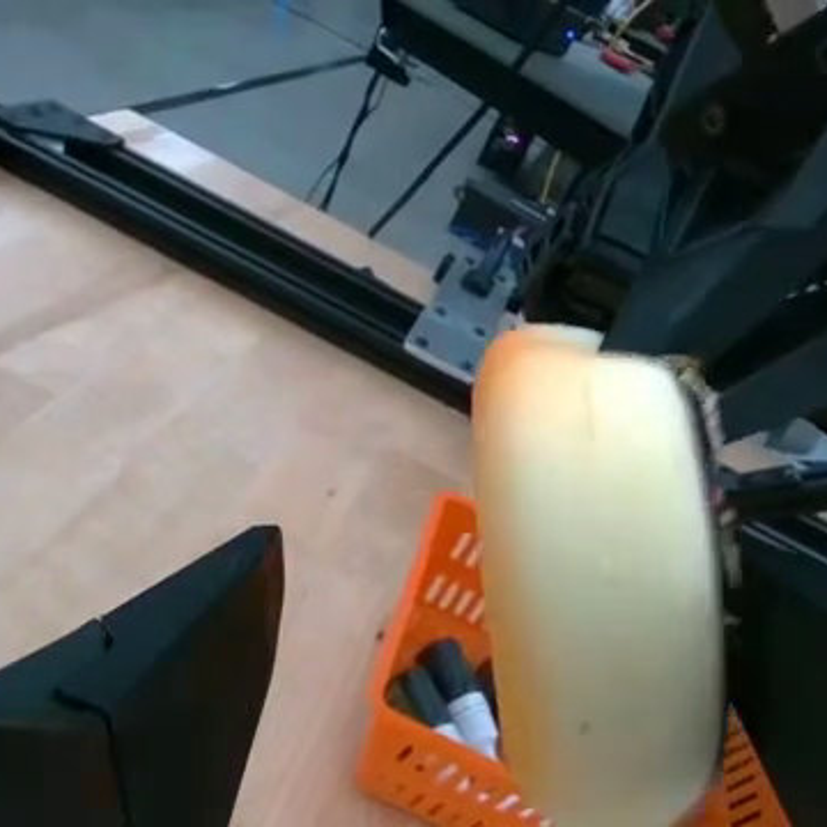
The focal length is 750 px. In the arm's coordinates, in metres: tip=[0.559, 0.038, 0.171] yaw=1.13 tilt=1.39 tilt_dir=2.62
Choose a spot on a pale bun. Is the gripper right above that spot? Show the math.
Pale bun: at (603, 573)
Going straight down, the gripper lands at: (486, 550)
Offset right in the image ~ 0.006 m
Offset up in the image ~ -0.017 m
Image right, in the arm's axes = (cos(yaw), sin(yaw)) = (cos(1.13), sin(1.13)) = (0.427, 0.904)
Image up, in the arm's axes = (-sin(yaw), cos(yaw)) = (-0.904, 0.427)
Move = offset right * image right + offset up * image up = 0.006 * (0.427, 0.904) + (-0.017) * (-0.904, 0.427) = (0.018, -0.002) m
Goal = tip + move = (0.559, 0.038) + (0.018, -0.002) = (0.577, 0.036) m
Length of the move = sqrt(0.018**2 + (-0.002)**2) = 0.018 m
Lined up (within 0.02 m)? 0.018 < 0.02, so yes
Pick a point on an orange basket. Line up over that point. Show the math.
Orange basket: at (423, 773)
Going straight down, the gripper lands at: (486, 550)
Offset right in the image ~ 0.048 m, ignoring height (the point only appears left of the landing spot because of the viewpoint)
Offset up in the image ~ 0.053 m, ignoring height (the point only appears below the landing spot because of the viewpoint)
Image right, in the arm's axes = (cos(yaw), sin(yaw)) = (cos(1.13), sin(1.13)) = (0.427, 0.904)
Image up, in the arm's axes = (-sin(yaw), cos(yaw)) = (-0.904, 0.427)
Move = offset right * image right + offset up * image up = 0.048 * (0.427, 0.904) + 0.053 * (-0.904, 0.427) = (-0.027, 0.066) m
Goal = tip + move = (0.559, 0.038) + (-0.027, 0.066) = (0.532, 0.104) m
Length of the move = sqrt((-0.027)**2 + 0.066**2) = 0.071 m
Lined up before moving (within 0.02 m)? 0.071 >= 0.02, so no
